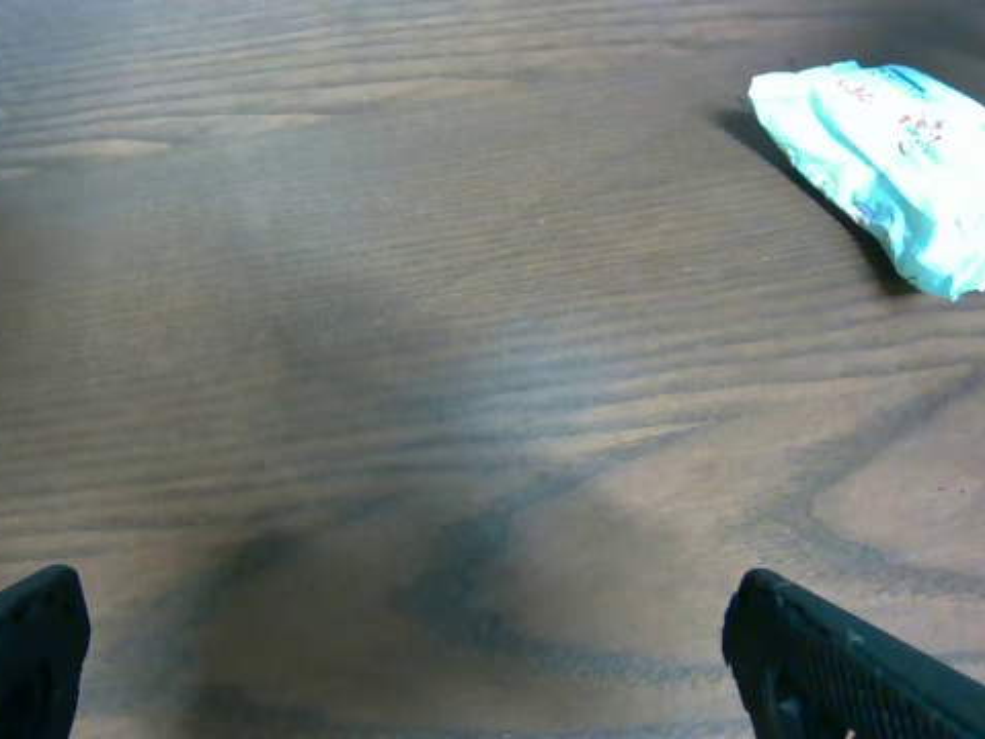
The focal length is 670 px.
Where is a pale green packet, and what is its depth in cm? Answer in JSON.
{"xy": [910, 154], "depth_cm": 23.6}
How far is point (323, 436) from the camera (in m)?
0.225
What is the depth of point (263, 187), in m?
0.280
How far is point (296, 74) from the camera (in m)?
0.314
